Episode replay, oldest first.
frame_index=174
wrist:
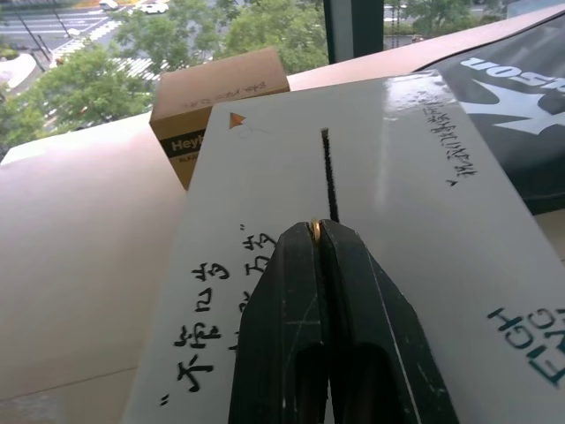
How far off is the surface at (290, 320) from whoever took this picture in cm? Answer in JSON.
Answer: {"answer_cm": 6.1}
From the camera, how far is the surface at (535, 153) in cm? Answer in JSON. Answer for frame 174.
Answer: {"answer_cm": 23.7}
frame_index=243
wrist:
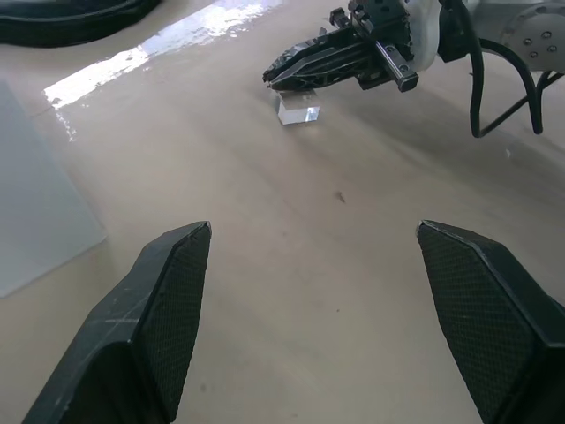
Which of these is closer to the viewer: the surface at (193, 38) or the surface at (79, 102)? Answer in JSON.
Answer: {"answer": "surface at (79, 102)"}
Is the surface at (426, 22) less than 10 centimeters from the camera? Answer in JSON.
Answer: {"answer": false}
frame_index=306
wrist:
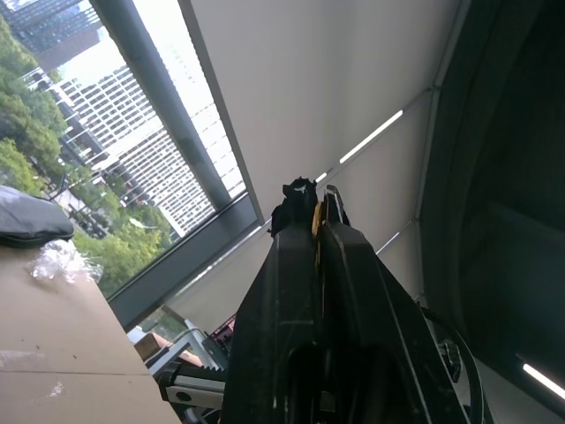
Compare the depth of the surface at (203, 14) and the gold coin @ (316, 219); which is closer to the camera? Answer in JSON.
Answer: {"answer": "gold coin @ (316, 219)"}
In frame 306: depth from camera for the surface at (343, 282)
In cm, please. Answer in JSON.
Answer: {"answer_cm": 6.7}
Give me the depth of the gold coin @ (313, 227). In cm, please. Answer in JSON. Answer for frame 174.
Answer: {"answer_cm": 9.5}
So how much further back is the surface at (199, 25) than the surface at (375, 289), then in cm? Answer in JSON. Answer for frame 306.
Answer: {"answer_cm": 97.7}
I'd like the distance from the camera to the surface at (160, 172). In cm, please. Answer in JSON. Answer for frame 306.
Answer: {"answer_cm": 166.1}
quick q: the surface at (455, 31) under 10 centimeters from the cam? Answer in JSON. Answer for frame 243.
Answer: {"answer": false}
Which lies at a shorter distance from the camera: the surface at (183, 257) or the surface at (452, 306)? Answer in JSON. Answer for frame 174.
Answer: {"answer": "surface at (452, 306)"}
